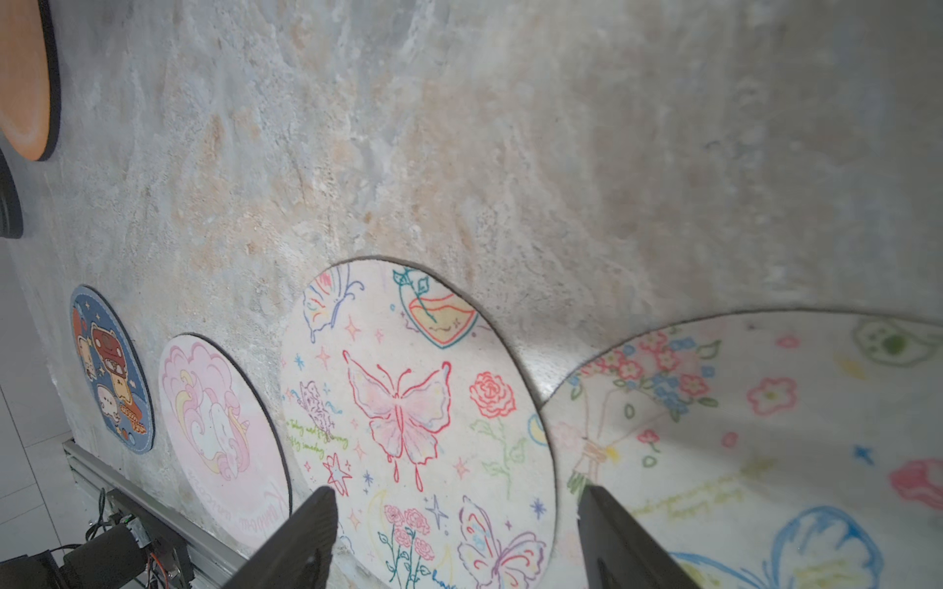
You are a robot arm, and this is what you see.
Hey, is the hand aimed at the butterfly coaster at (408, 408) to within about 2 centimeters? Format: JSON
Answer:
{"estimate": false}
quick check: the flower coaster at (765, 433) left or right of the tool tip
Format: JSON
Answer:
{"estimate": "right"}
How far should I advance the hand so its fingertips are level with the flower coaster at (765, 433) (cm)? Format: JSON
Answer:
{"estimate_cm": 1.0}
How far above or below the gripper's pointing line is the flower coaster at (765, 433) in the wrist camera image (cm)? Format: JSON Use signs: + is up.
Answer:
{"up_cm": 1.3}
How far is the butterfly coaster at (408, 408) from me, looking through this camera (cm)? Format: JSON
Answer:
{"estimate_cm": 16.5}
